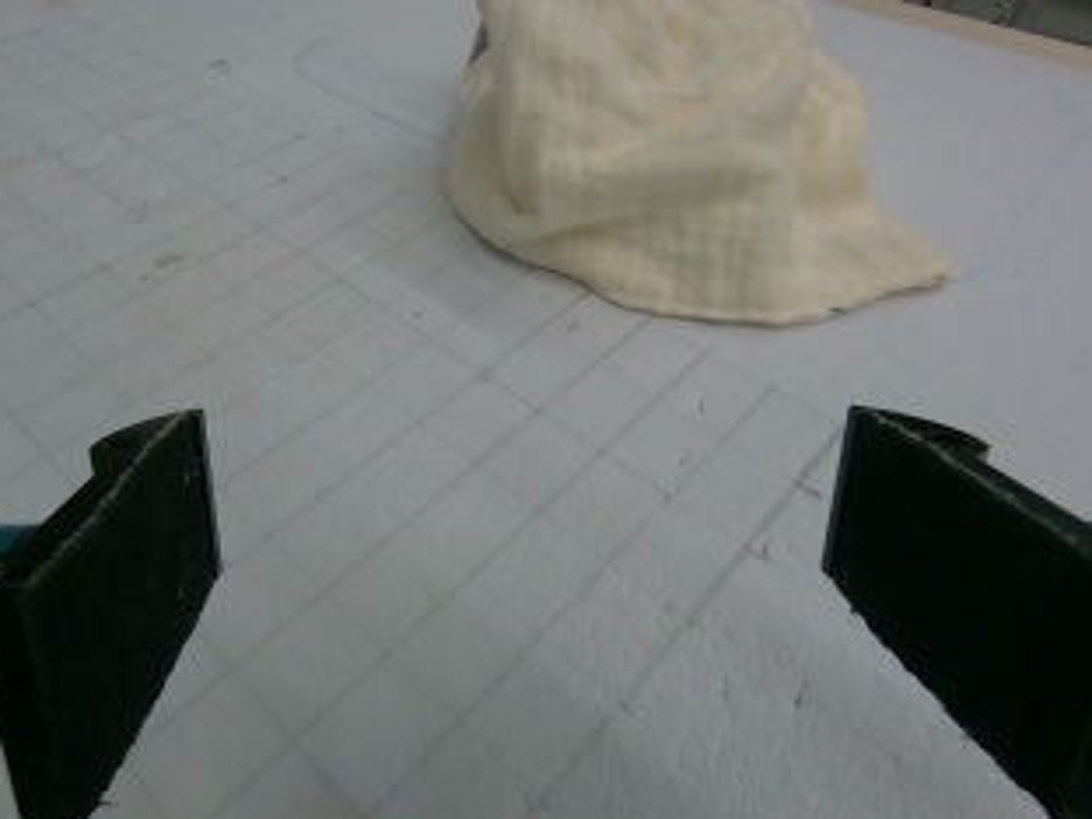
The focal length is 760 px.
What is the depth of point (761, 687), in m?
0.144
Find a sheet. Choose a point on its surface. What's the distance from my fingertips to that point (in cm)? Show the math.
Where the fingertips would meet: at (500, 463), depth ≈ 11.2 cm
Sheet: at (680, 159), depth ≈ 20.6 cm
Ahead = object depth - fingertip depth = 20.6 - 11.2 = 9.4 cm
Right of the fingertips ≈ 5.6 cm
Down from the fingertips ≈ -7.7 cm
Straight-line distance = sqrt(ahead^2 + right^2 + down^2) = sqrt(9.4^2 + 5.6^2 + (-7.7)^2) = 13.4 cm
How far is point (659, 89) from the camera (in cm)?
21.3
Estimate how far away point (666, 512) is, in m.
0.171
